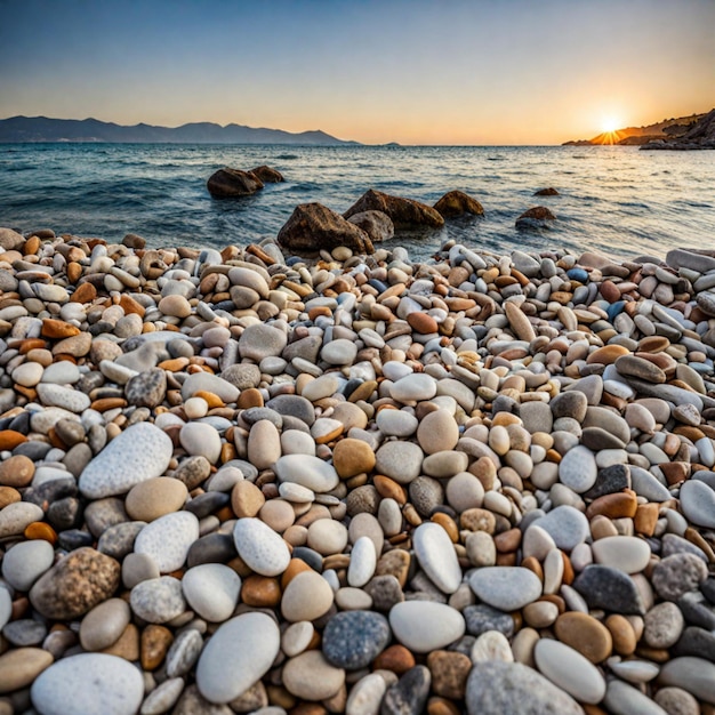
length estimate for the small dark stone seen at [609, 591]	6 centimetres
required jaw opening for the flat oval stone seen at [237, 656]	5 centimetres
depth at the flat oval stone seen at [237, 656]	43 centimetres
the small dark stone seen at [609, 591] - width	3 centimetres
